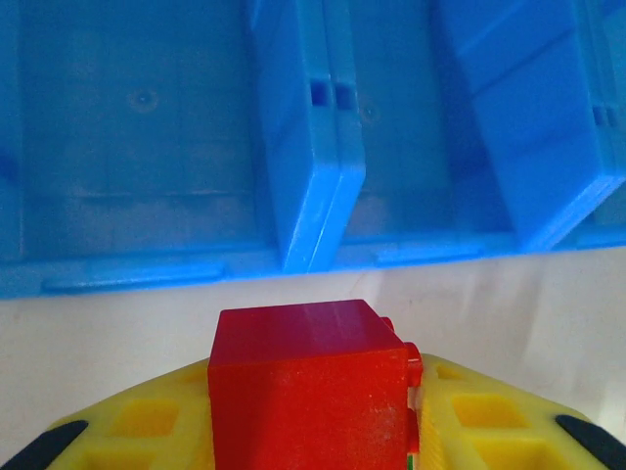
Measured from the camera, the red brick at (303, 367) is 2.9 inches away.
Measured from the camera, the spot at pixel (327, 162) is 5.6 inches away.
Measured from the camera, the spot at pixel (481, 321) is 11.4 inches away.
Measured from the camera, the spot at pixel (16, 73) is 8.1 inches away.
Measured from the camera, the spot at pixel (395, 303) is 10.6 inches away.
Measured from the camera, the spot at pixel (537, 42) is 8.7 inches away.
